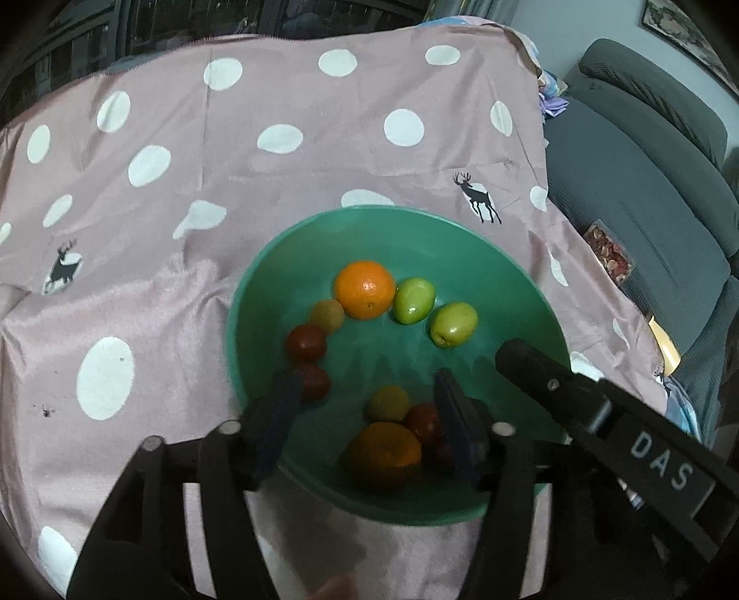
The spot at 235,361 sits 10.8 centimeters from the camera.
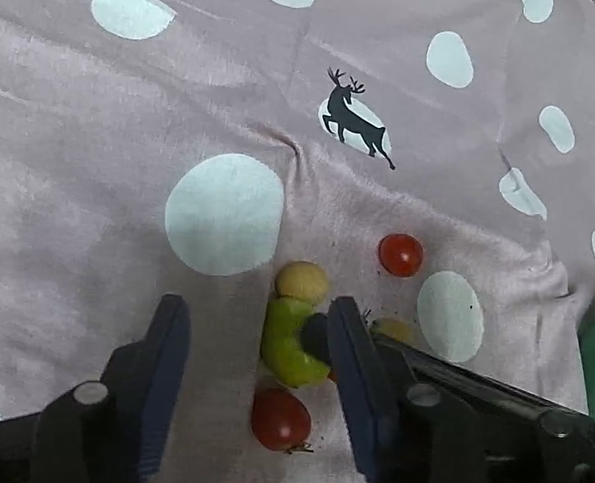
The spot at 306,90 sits 34.5 centimeters from the camera.
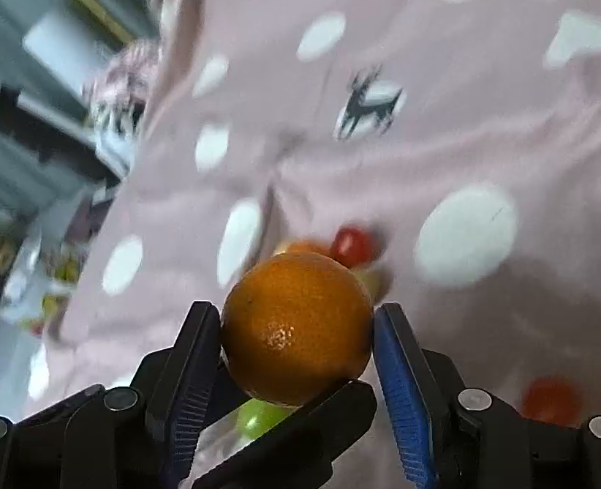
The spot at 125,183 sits 58.7 centimeters from the camera.
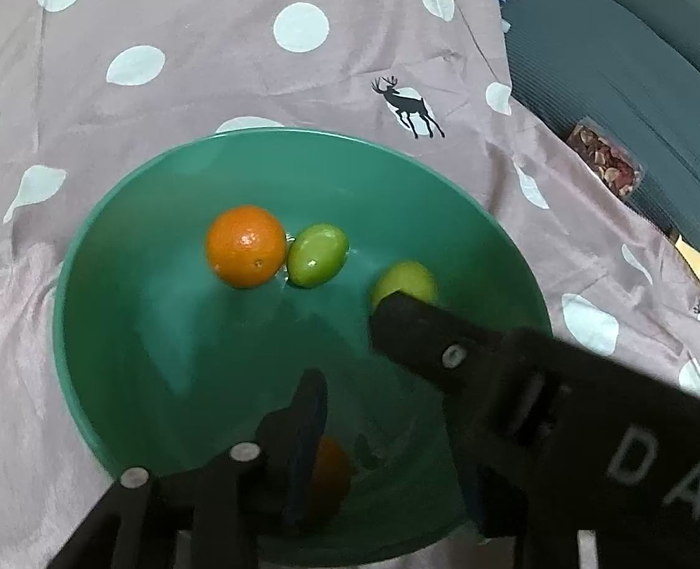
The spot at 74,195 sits 20.9 centimeters from the camera.
